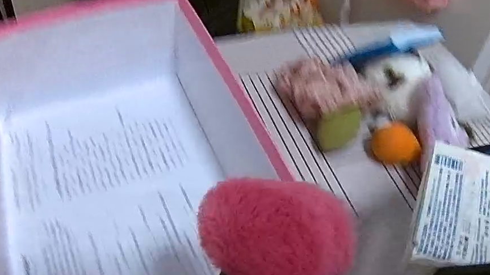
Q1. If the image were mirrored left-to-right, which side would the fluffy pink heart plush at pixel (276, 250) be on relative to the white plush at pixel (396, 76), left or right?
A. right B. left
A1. A

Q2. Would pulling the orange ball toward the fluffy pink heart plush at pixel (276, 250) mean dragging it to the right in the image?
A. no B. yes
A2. A

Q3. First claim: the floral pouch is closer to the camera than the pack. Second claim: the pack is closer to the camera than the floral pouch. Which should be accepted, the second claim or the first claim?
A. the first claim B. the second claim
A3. B

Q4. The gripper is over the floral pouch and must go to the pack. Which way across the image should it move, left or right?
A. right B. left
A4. A

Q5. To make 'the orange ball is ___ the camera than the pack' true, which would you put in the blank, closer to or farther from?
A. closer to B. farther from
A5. B

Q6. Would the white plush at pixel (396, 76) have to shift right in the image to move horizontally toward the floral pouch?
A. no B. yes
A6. A

